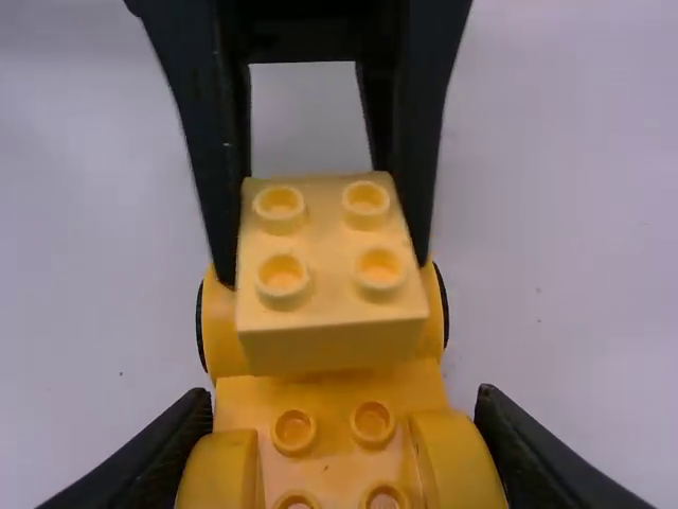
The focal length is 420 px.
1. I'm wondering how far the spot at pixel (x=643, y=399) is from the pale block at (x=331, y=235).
Approximately 9.7 cm.
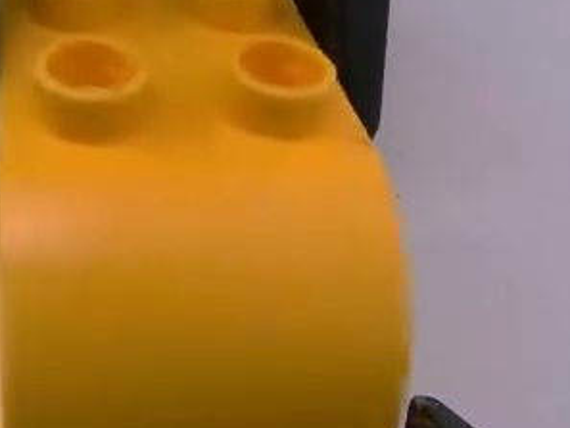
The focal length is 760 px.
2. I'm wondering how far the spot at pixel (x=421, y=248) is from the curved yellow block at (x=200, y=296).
Approximately 9.2 cm.
